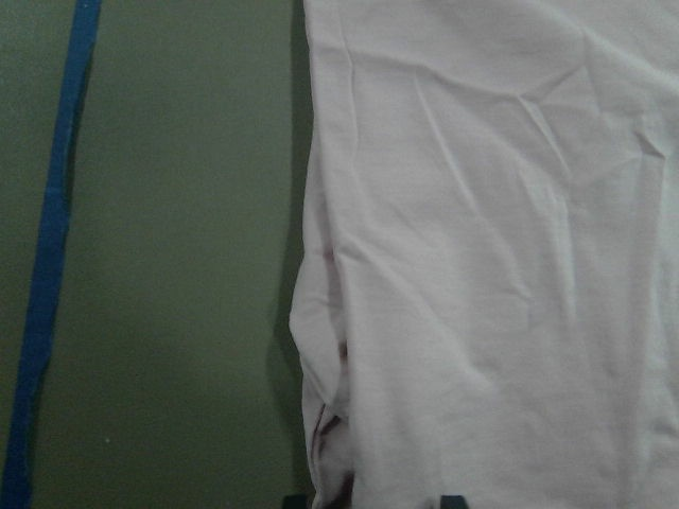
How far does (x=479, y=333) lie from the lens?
0.18 metres

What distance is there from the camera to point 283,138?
19.3 cm

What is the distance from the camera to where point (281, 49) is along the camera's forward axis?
0.655 ft

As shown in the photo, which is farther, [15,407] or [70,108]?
[70,108]

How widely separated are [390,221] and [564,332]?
3.07 inches

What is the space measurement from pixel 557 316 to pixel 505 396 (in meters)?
0.04

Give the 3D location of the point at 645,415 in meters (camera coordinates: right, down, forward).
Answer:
(0.114, 0.059, 0.183)

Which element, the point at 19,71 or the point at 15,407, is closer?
the point at 15,407

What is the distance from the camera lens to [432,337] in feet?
0.58

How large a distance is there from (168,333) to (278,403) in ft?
0.15

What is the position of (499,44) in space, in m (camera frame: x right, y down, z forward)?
(0.066, -0.089, 0.205)

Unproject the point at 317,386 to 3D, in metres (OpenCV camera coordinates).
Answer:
(-0.008, 0.044, 0.167)

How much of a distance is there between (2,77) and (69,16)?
3.5 centimetres

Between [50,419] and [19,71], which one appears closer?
[50,419]

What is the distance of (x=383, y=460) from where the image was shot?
6.32 inches

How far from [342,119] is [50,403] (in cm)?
14.6

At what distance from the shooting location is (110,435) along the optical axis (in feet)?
0.55

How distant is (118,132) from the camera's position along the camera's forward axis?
0.19 meters

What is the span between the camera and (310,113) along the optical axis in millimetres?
195

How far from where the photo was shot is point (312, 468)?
16.3 centimetres

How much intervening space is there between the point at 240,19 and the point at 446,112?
0.09 meters
